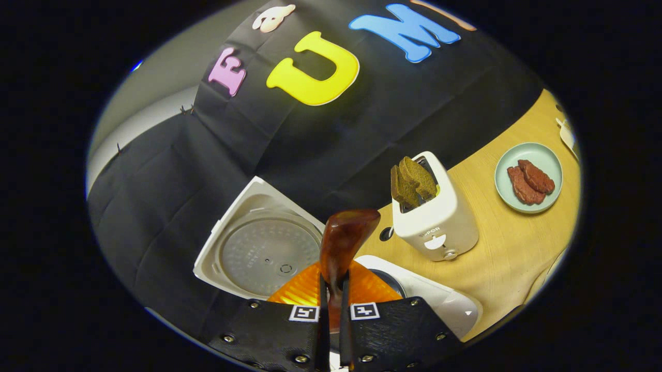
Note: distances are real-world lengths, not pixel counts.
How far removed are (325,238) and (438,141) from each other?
0.56 meters

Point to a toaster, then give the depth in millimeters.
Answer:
[437,217], 207 millimeters

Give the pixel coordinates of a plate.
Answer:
[528,179]

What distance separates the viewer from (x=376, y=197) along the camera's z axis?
0.70 m

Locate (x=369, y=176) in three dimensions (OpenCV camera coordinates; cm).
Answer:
(14.8, -5.5, 64.8)

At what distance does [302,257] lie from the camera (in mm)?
267

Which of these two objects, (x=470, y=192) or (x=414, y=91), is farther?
(x=414, y=91)

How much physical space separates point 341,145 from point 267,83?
416 millimetres

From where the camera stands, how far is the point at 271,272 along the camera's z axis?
0.24 meters

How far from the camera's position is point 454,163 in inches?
19.33

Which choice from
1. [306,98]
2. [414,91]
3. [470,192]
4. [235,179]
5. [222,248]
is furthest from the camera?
[235,179]

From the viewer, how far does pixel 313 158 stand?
25.56 inches

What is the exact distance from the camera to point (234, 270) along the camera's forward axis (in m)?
0.21

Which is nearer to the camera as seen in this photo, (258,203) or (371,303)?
(371,303)

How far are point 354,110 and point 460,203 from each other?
0.46m

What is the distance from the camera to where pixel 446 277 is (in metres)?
0.23

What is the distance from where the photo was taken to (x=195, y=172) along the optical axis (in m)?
0.77

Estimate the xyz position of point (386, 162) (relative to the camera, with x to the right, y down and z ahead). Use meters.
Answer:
(0.205, -0.113, 0.595)

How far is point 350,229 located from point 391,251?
42.6 cm
